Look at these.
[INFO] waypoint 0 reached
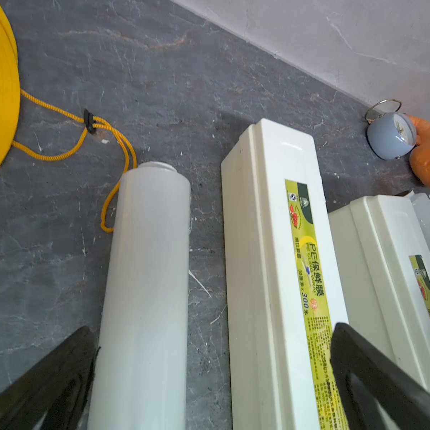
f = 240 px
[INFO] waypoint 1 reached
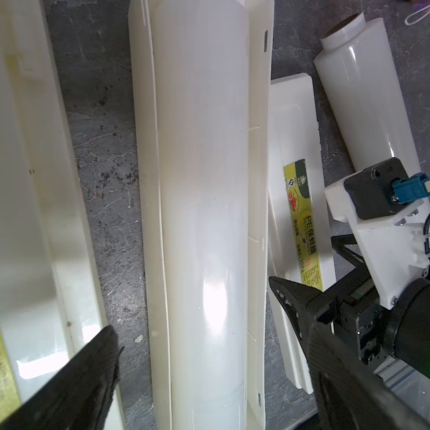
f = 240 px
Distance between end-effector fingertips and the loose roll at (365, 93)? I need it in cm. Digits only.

27

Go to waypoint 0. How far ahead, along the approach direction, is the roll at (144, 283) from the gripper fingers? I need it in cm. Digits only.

7

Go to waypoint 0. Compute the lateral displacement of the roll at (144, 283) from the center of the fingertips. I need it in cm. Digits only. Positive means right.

-5

